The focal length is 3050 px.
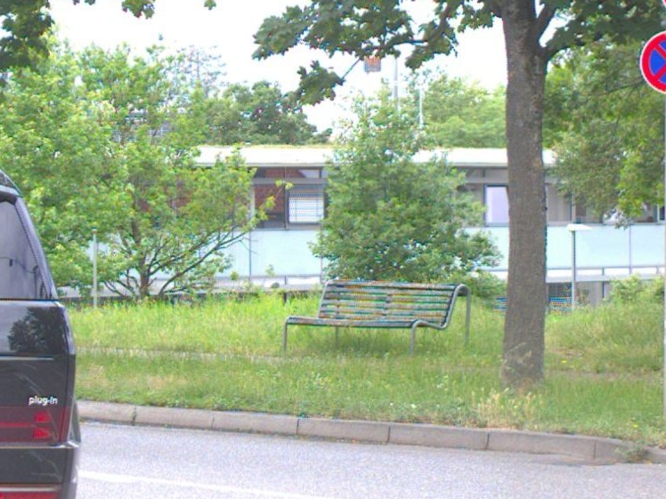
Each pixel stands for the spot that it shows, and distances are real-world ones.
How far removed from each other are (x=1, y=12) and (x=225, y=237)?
1837 inches

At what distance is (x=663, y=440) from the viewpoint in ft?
64.7

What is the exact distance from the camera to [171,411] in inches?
936

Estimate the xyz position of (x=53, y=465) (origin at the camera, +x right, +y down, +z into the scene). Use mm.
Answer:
(-882, 680, 9614)

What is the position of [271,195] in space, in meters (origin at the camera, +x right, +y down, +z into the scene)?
(-1.53, -1.33, 75.36)

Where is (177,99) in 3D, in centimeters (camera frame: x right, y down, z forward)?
(-379, -366, 7445)

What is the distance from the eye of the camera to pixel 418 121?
7231cm

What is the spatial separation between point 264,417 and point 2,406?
1338 centimetres

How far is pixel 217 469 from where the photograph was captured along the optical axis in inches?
755

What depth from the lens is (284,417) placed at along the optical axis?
2285 cm

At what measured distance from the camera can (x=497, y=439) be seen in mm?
20769

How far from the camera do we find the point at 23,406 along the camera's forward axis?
31.4 feet

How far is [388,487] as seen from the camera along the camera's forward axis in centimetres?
1791

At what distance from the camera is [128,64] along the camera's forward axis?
7387 centimetres
